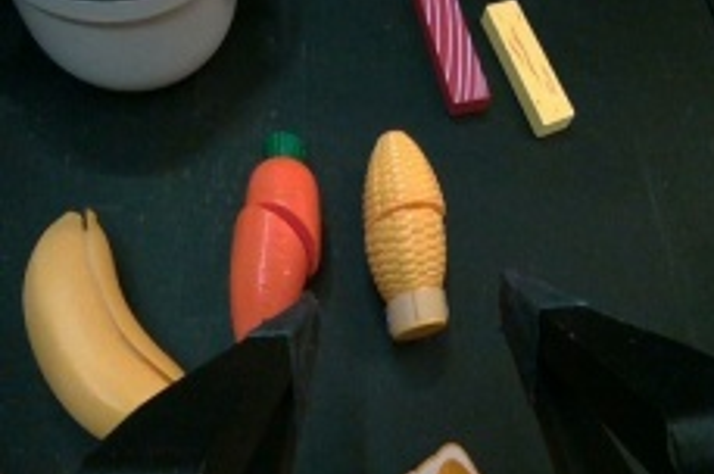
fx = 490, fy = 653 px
How far back from the lens is the plastic corn cob in meters?
Answer: 0.214 meters.
Please compute the straight-line distance between the plastic corn cob near (x=406, y=229) and the toy carrot near (x=275, y=238). [meters]
Answer: 0.056 meters.
Test: the plastic corn cob width greater than 0.07 meters?
Answer: Nope.
distance camera the toy carrot
[meters]
Answer: 0.201 meters.
